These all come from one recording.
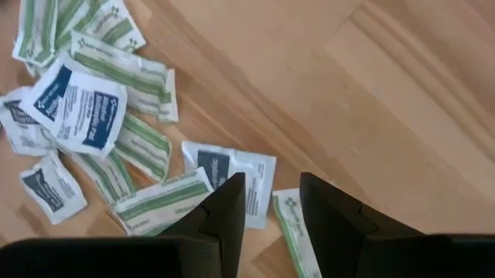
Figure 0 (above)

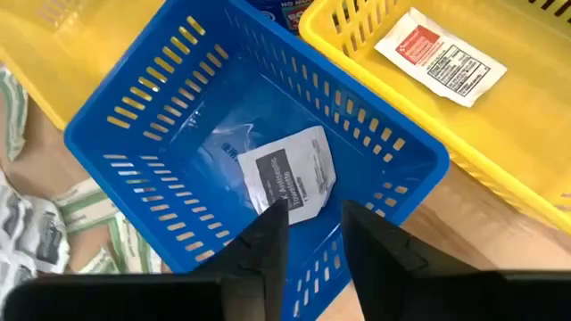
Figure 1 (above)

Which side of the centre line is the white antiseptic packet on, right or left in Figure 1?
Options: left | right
right
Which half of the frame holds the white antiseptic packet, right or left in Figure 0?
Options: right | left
left
